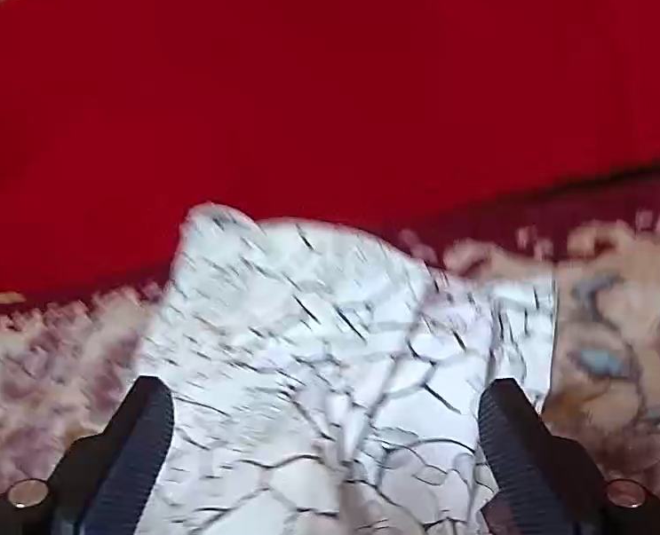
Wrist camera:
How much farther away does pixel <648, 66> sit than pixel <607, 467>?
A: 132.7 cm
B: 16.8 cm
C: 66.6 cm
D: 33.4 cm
B

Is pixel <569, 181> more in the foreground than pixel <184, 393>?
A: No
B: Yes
A

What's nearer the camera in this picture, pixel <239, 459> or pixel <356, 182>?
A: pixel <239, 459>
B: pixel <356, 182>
A

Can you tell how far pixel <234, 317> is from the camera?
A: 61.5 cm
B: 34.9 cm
B

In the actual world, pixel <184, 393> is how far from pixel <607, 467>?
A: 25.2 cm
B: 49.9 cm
A

